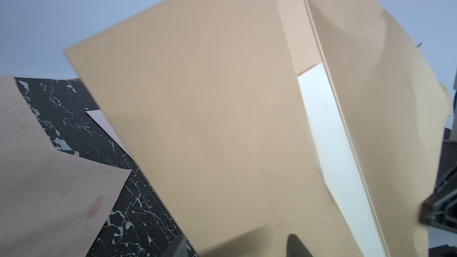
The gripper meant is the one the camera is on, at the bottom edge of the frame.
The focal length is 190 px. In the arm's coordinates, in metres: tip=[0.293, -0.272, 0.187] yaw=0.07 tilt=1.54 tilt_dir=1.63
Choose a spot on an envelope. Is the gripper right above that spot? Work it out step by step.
Envelope: pixel (203, 77)
Spot straight below the gripper: (237, 245)
Error right in the image ≈ -0.048 m
Error up in the image ≈ 0.021 m
Image right, in the arm's axes = (cos(yaw), sin(yaw)) = (cos(0.07), sin(0.07)) = (0.998, 0.070)
Image up, in the arm's axes = (-sin(yaw), cos(yaw)) = (-0.070, 0.998)
Move = error right × image right + error up × image up = -0.048 × (0.998, 0.070) + 0.021 × (-0.070, 0.998) = (-0.049, 0.018) m
Target = tip + move = (0.293, -0.272) + (-0.049, 0.018) = (0.244, -0.254) m
Distance to move = √((-0.049)² + 0.018²) = 0.052 m
Lined up (within 0.02 m)? 0.052 ≥ 0.02, so no
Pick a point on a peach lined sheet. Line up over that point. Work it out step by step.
Peach lined sheet: pixel (48, 194)
Spot straight below the gripper: (237, 245)
Error right in the image ≈ -0.168 m
Error up in the image ≈ 0.108 m
Image right, in the arm's axes = (cos(yaw), sin(yaw)) = (cos(0.07), sin(0.07)) = (0.998, 0.070)
Image up, in the arm's axes = (-sin(yaw), cos(yaw)) = (-0.070, 0.998)
Move = error right × image right + error up × image up = -0.168 × (0.998, 0.070) + 0.108 × (-0.070, 0.998) = (-0.175, 0.096) m
Target = tip + move = (0.293, -0.272) + (-0.175, 0.096) = (0.118, -0.176) m
Distance to move = √((-0.175)² + 0.096²) = 0.200 m
Lined up already (within 0.02 m)? 0.200 ≥ 0.02, so no
